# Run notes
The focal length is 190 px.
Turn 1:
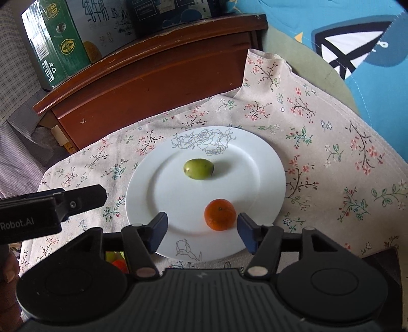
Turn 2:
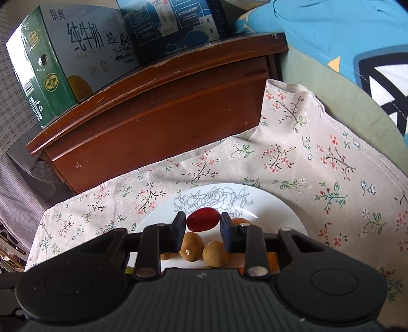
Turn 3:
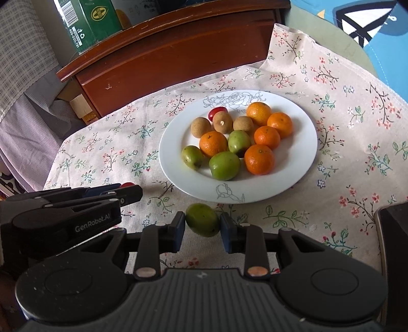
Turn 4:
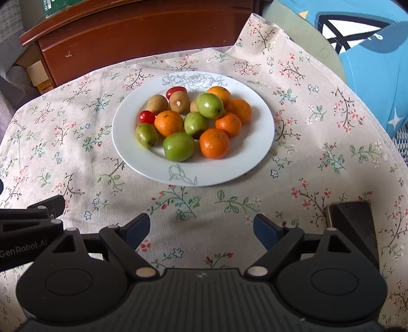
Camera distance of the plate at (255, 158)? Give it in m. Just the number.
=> 0.193
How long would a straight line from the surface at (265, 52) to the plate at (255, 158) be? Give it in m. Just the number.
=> 0.242
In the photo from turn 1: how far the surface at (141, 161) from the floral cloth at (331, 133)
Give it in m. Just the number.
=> 0.283
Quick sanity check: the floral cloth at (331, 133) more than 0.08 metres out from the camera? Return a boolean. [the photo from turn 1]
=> true
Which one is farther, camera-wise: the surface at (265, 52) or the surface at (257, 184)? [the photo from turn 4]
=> surface at (265, 52)
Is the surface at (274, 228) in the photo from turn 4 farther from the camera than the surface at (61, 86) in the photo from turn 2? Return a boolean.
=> false
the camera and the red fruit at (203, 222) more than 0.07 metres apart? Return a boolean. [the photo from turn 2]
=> true
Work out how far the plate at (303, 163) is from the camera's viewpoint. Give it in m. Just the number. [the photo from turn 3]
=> 0.179
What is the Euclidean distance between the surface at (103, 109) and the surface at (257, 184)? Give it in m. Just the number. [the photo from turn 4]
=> 0.244
